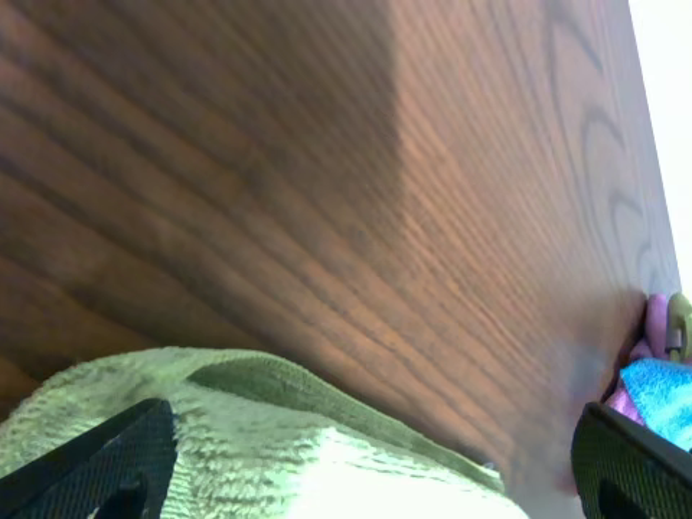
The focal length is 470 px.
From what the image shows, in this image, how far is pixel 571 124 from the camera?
29.4cm

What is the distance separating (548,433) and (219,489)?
33.3 cm

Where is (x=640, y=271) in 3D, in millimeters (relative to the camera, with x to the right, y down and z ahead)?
(326, 13, 499)

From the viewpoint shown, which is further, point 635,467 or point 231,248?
point 231,248

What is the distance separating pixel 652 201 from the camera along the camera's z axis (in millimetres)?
479

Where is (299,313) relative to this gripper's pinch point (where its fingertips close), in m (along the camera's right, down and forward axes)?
(-0.020, -0.015, 0.067)

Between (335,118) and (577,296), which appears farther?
(577,296)

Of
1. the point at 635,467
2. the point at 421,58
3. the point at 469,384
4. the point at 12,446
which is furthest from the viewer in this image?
the point at 469,384

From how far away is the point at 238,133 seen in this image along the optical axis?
0.134 metres

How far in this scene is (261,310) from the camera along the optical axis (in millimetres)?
151

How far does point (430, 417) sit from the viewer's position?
0.778 feet

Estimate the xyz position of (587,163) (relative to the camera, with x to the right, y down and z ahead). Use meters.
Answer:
(0.173, -0.069, 0.324)

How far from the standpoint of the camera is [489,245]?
24.7 centimetres

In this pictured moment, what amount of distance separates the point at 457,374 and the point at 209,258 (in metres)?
0.163

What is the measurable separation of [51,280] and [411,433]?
16.1cm

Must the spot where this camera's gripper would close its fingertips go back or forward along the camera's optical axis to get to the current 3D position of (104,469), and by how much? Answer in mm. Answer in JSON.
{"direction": "back", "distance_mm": 19}

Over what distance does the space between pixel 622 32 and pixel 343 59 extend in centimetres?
28.4

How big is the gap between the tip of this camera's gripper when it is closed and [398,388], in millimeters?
122

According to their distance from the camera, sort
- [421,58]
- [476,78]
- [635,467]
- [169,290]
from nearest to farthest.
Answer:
[635,467], [169,290], [421,58], [476,78]

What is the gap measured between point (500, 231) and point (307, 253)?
0.136 meters

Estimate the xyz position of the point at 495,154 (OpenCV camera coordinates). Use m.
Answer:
(0.076, -0.053, 0.233)

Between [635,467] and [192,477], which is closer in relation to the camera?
[635,467]

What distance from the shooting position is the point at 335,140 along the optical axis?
0.159m

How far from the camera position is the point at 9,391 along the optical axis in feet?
0.351

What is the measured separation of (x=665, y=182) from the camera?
0.515 m

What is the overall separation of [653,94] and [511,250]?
276 mm

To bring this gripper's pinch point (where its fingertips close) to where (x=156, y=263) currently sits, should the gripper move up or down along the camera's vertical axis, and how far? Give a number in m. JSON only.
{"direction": "up", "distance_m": 0.033}
